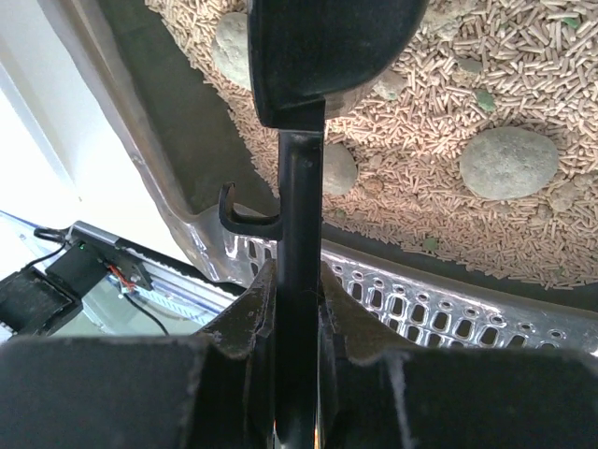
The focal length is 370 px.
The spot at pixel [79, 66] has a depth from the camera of 0.132 m.
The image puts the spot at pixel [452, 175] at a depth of 0.171 m.
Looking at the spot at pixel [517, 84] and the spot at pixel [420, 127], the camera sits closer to the spot at pixel [517, 84].
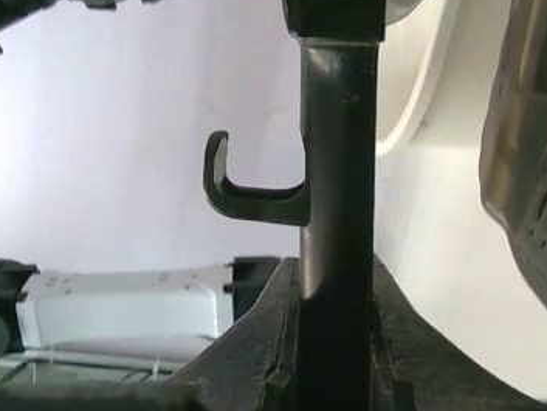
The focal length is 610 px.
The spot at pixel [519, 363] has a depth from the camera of 0.342 m.
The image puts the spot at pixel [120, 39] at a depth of 0.836 m.
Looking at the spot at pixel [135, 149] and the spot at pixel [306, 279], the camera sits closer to the spot at pixel [306, 279].
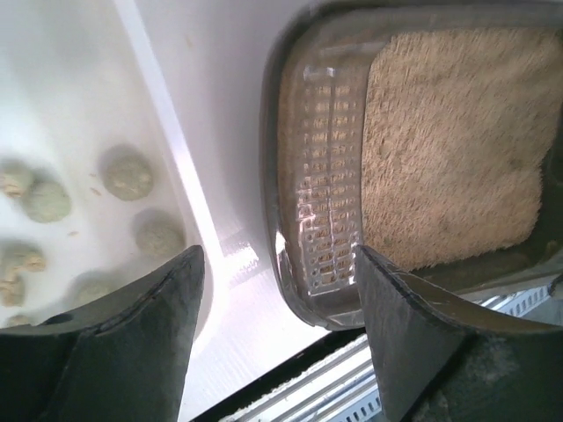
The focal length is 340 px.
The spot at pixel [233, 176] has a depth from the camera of 0.294 m.
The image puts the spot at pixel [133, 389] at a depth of 0.077 m.
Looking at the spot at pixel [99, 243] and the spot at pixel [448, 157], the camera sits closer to the spot at pixel [99, 243].
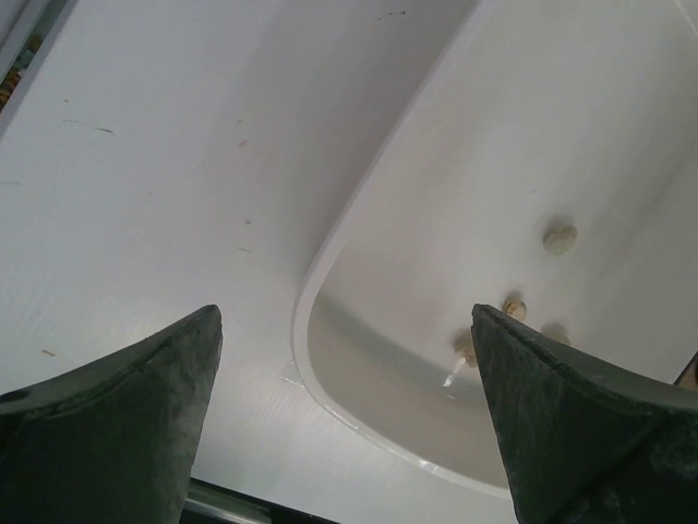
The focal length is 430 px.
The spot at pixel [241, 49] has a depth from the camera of 0.293 m.
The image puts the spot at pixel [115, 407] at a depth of 0.082 m.
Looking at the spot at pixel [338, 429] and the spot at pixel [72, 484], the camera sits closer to the spot at pixel [72, 484].
